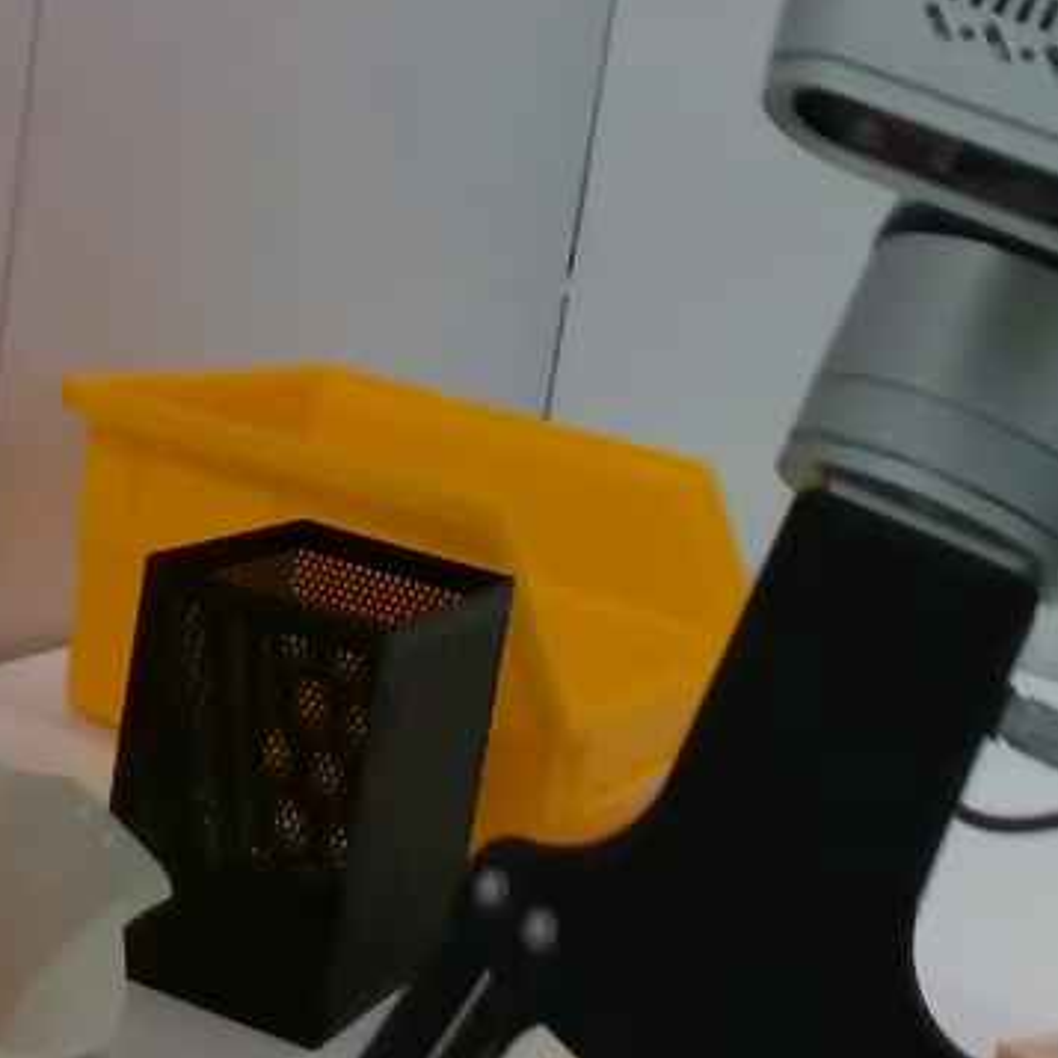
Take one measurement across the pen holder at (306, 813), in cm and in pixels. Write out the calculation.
True span ≈ 9.7 cm
Edges: (118, 752), (474, 813)
Apparent span = √((474 - 118)² + (813 - 752)²) = 361 px
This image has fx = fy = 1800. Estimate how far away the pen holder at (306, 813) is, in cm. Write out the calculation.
Distance = focal length × true span / apparent span = 1800 × 9.7 / 361 = 48.4 cm
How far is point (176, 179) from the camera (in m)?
0.727
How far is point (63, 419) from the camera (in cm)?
69.9
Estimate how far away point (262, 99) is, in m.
0.763
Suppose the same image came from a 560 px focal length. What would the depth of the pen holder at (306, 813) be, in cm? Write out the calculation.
Distance = focal length × true span / apparent span = 560 × 9.7 / 361 = 15.0 cm
